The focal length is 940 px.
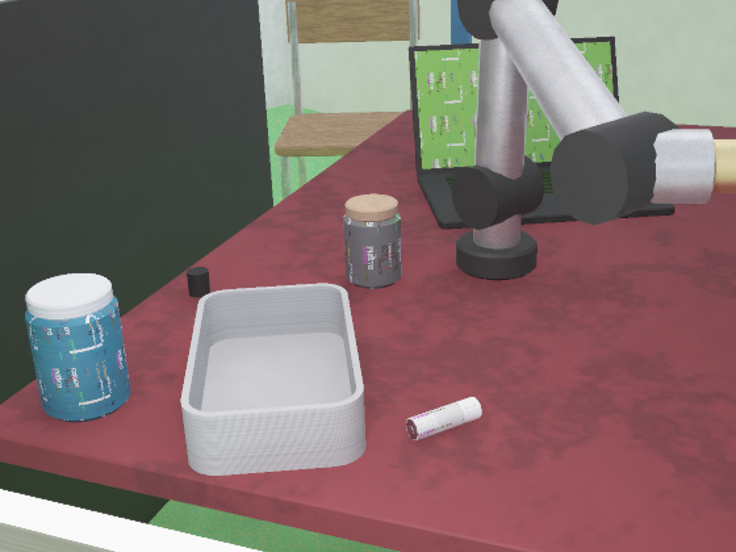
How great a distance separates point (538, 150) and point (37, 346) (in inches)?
37.43

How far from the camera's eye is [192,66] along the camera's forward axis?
72.47 inches

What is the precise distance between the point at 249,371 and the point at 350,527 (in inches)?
10.11

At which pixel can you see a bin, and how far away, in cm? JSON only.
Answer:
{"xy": [274, 369], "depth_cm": 97.2}

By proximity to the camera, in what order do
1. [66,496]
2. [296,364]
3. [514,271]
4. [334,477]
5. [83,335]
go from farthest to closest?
[66,496], [514,271], [296,364], [83,335], [334,477]

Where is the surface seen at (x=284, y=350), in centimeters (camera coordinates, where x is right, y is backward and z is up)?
(-9.0, -101.2, -8.0)

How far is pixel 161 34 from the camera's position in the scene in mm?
1727

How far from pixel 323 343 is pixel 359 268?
0.506 ft

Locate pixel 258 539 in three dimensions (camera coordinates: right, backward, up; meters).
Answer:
(-0.213, -1.825, -0.511)

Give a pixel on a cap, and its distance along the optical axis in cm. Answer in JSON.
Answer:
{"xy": [199, 281], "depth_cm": 114.4}

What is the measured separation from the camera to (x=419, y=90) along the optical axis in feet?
5.074

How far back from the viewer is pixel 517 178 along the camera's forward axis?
45.09 inches

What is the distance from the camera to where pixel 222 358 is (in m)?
1.000

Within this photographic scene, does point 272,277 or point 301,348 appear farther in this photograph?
point 272,277

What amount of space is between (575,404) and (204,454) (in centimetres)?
35.2

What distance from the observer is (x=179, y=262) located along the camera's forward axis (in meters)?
1.878

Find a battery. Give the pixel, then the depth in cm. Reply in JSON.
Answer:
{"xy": [443, 418], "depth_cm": 85.1}

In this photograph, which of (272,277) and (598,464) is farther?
(272,277)

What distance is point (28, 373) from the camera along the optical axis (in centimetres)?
148.8

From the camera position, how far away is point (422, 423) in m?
0.842

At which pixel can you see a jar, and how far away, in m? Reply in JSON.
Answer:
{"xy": [372, 241], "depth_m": 1.129}
